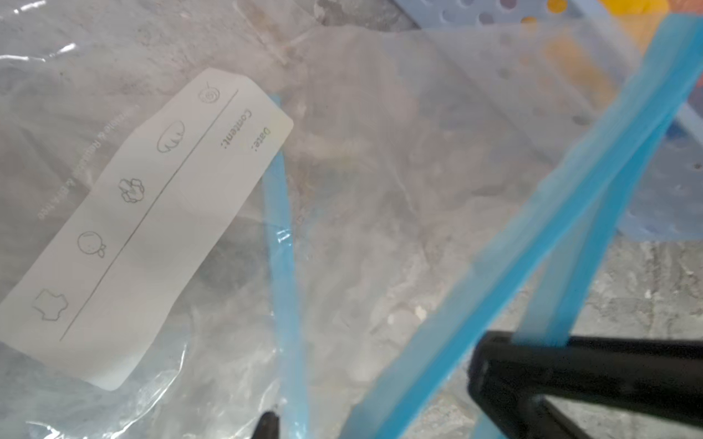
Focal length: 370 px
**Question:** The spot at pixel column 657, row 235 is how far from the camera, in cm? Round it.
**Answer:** The camera is 25 centimeters from the spot at pixel column 657, row 235.

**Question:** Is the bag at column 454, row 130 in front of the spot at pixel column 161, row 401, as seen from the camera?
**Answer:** no

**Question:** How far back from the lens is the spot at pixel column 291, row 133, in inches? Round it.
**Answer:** The depth is 8 inches.

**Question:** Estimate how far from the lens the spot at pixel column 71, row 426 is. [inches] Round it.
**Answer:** It's 6 inches away.

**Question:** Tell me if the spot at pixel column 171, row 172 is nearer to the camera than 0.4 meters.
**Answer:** yes

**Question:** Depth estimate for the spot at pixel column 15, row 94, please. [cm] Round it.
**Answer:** Roughly 15 centimeters.

